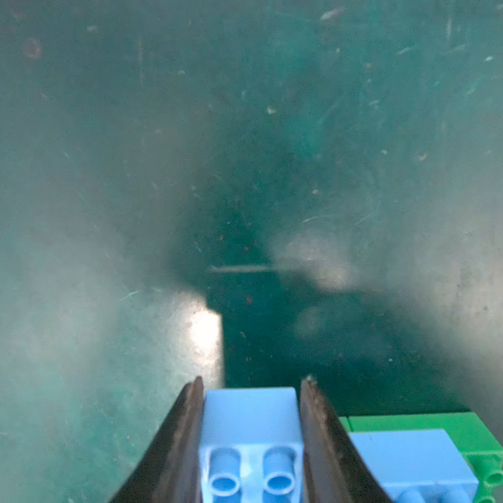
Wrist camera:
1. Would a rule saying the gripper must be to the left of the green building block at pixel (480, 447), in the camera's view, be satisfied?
yes
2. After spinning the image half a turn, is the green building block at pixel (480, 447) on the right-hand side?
no
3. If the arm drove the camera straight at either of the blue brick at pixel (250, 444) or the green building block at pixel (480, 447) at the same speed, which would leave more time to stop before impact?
the green building block
